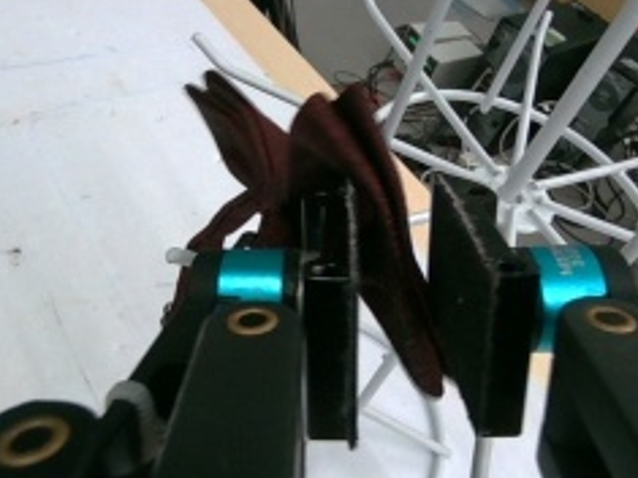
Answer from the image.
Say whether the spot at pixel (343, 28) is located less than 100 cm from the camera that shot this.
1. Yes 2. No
2. No
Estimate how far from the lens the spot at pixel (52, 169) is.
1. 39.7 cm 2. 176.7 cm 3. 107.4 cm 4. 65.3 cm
1. 39.7 cm
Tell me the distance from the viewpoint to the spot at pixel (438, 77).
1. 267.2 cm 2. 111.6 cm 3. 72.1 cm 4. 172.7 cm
4. 172.7 cm
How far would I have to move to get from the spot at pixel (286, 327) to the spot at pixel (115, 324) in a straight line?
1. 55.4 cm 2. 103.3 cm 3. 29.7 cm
3. 29.7 cm
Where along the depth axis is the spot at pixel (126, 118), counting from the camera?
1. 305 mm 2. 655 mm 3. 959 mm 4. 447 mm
4. 447 mm
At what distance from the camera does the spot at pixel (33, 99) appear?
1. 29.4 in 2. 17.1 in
2. 17.1 in
